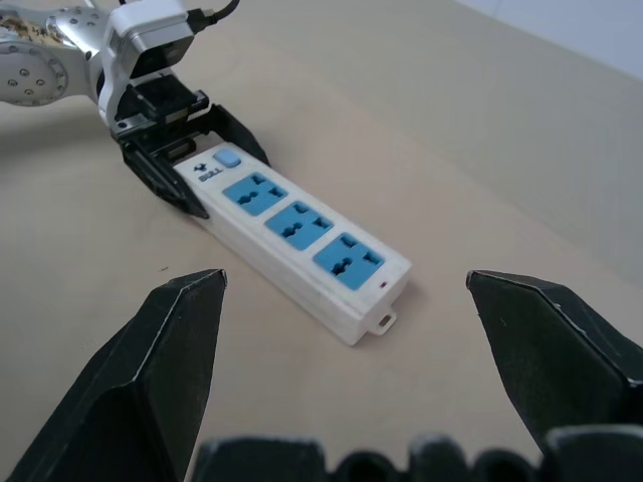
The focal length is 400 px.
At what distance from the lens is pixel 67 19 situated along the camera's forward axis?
29.6cm

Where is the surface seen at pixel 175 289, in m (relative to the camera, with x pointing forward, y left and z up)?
(0.078, 0.028, -0.010)

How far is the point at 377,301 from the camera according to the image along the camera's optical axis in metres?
0.23

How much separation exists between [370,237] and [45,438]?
22.3 centimetres

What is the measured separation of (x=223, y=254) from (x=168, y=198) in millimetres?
56

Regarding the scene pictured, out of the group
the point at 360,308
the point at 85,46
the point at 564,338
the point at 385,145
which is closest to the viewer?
the point at 564,338

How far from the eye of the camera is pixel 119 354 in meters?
0.06

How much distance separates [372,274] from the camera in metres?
0.24

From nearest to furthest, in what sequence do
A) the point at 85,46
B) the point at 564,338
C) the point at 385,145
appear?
the point at 564,338, the point at 85,46, the point at 385,145

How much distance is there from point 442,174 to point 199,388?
1.134 ft

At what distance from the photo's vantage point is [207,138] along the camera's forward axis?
332mm

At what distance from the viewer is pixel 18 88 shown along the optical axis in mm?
296

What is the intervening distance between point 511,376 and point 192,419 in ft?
0.22

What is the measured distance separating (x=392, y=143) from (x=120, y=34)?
0.26 metres

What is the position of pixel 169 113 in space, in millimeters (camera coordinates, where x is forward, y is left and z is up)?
(287, 107, 92)

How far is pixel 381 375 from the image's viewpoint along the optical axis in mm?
236

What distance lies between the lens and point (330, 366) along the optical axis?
23.7 centimetres

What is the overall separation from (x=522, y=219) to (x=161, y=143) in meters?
0.31

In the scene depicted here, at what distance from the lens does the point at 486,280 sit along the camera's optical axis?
0.311 ft

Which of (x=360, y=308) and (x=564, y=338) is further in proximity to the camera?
(x=360, y=308)

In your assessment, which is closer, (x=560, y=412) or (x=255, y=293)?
(x=560, y=412)

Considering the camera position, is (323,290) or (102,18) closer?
(323,290)

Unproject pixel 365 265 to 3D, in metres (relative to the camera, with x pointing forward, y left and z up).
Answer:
(0.247, -0.030, -0.015)
